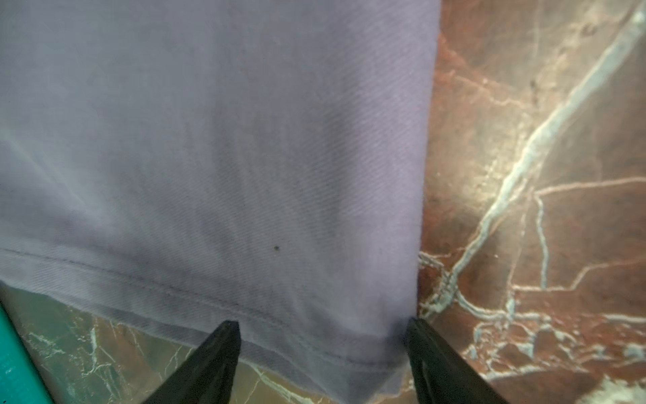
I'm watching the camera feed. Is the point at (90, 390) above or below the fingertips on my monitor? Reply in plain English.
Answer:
The point at (90, 390) appears below the fingertips in the picture.
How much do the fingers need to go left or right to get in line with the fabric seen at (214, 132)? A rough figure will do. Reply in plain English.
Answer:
For the fingers to line up with the fabric, the hand should shift 5 centimeters to the left.
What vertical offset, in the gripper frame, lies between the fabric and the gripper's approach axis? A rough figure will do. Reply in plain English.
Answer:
The up/down offset of the fabric from the tool axis, in the tool frame, is 7 centimeters up.
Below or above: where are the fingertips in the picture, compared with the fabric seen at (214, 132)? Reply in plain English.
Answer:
In the picture, the fingertips are below the fabric seen at (214, 132).
